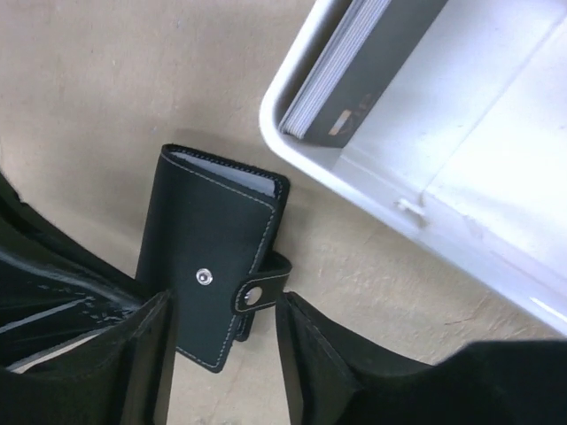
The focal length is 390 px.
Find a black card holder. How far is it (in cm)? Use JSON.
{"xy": [208, 256], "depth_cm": 19.4}
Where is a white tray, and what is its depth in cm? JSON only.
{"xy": [467, 163], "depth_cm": 16.6}
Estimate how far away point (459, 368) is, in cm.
3.9
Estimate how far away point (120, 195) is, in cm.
24.3
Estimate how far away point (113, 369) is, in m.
0.076
